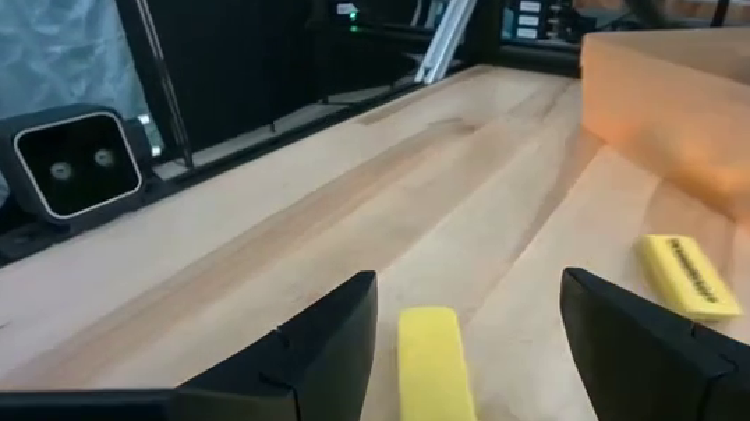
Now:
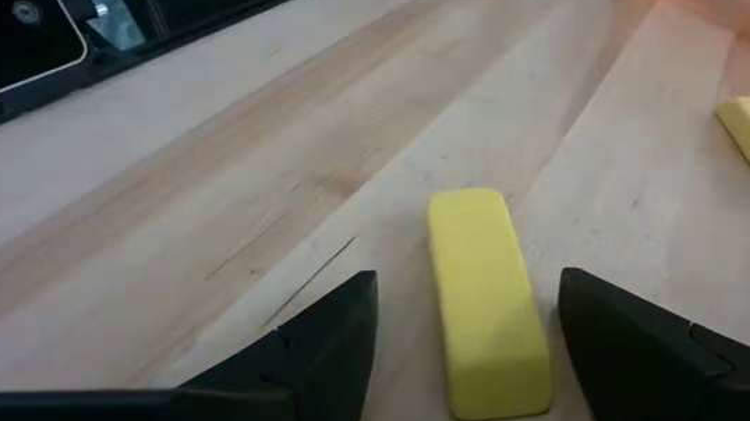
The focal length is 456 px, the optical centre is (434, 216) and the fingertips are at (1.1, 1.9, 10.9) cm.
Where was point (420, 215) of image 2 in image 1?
[392, 328]
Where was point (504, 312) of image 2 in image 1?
[447, 404]
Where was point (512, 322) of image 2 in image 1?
[453, 412]
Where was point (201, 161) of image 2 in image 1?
[223, 275]
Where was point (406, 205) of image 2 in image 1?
[381, 319]
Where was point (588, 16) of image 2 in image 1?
[544, 160]
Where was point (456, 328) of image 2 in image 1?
[409, 413]
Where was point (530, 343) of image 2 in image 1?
out of view
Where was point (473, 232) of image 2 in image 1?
[429, 341]
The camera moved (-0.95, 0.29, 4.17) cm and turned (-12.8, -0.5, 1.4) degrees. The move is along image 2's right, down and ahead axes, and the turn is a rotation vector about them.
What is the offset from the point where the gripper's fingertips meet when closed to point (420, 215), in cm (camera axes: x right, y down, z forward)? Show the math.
Match in image 1: (392, 328)
Lens distortion: small
Without the rotation = (392, 328) rotated by (12.8, 0.5, -1.4) degrees = (399, 225)
Shift in x = 399 - 420 = -21 px
Pixels from centre = 399 - 434 = -35 px
Depth = (focal length * move right - pixels from centre * move ahead) / shift = (456 * (-0.95) - (-35) * 4.17) / (-21) = (-433.2 - (-145.95)) / (-21) = -287.25 / (-21) = 13.7 cm
Right of the camera = (x - centre x) * depth / focal length = (420 - 434) * 13.7 / 456 = -0.4 cm
Down from the camera = (y - centre y) * depth / focal length = (215 - 216) * 13.7 / 456 = 0.0 cm
From the fingertips = (right, down, depth) - fingertips = (-0.4, 0.0, 13.7) - (1.1, 1.9, 10.9) = (-1.5, -1.9, 2.8) cm
Between the fingers? no
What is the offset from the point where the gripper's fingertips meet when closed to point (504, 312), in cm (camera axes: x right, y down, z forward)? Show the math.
Match in image 1: (447, 404)
Lens distortion: small
Without the rotation = (447, 404) rotated by (12.8, 0.5, -1.4) degrees = (453, 293)
Shift in x = 453 - 504 = -51 px
Pixels from centre = 453 - 434 = 19 px
Depth = (focal length * move right - pixels from centre * move ahead) / shift = (456 * (-0.95) - 19 * 4.17) / (-51) = (-433.2 - 79.23) / (-51) = -512.43 / (-51) = 10.0 cm
Right of the camera = (x - centre x) * depth / focal length = (504 - 434) * 10.0 / 456 = 1.5 cm
Down from the camera = (y - centre y) * depth / focal length = (312 - 216) * 10.0 / 456 = 2.1 cm
From the fingertips = (right, down, depth) - fingertips = (1.5, 2.1, 10.0) - (1.1, 1.9, 10.9) = (0.4, 0.2, -0.9) cm
Between the fingers? yes
